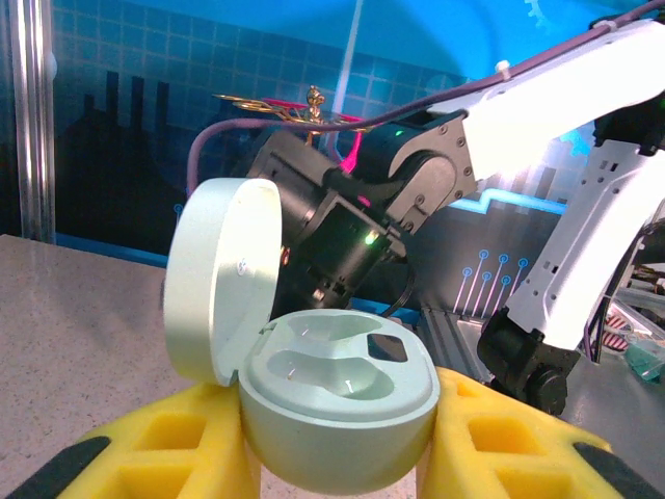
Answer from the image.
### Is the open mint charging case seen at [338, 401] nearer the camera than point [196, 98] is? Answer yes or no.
Yes

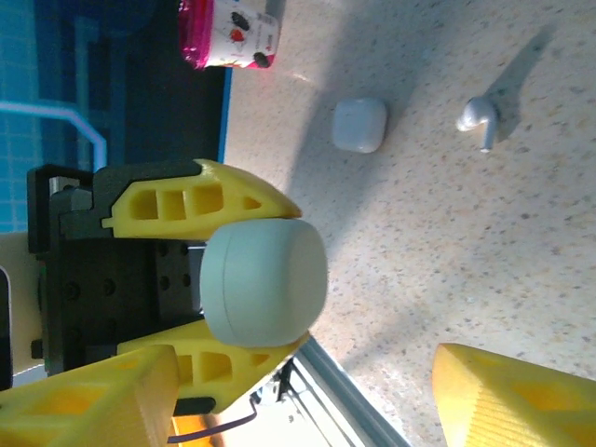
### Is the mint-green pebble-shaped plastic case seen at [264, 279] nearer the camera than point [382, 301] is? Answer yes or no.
Yes

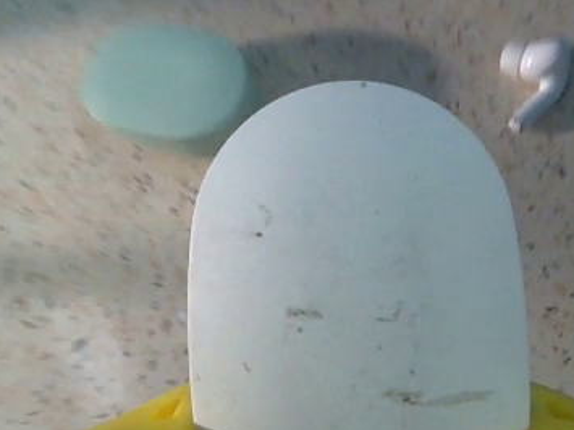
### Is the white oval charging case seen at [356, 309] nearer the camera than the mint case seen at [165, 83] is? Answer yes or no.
Yes

